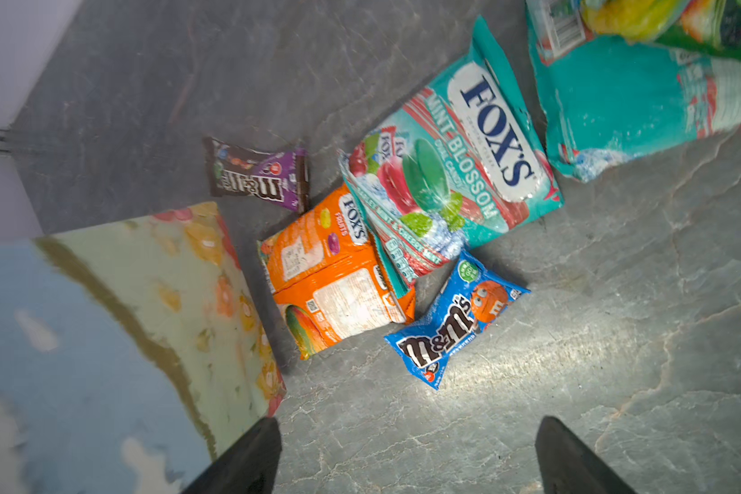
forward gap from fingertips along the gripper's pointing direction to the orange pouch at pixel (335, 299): 0.17 m
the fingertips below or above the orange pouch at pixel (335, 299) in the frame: below
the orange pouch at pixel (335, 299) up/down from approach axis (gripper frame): 0.06 m down
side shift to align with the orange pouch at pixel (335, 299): 0.07 m left
